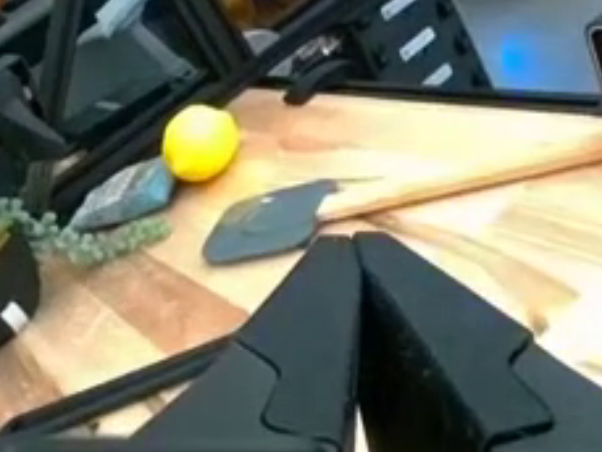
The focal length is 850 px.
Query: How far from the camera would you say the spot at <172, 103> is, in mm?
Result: 763
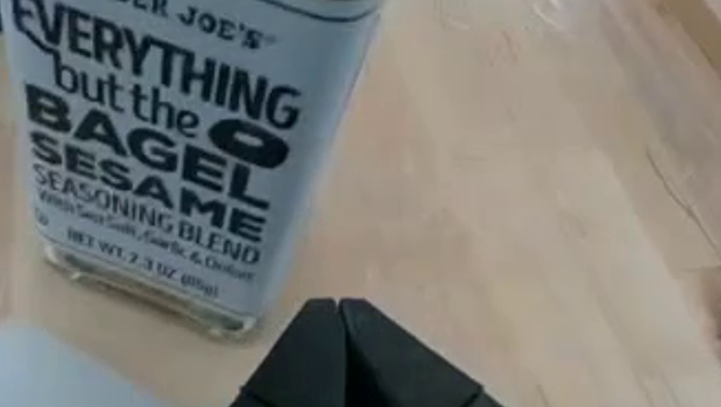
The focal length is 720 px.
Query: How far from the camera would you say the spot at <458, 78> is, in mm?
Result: 183
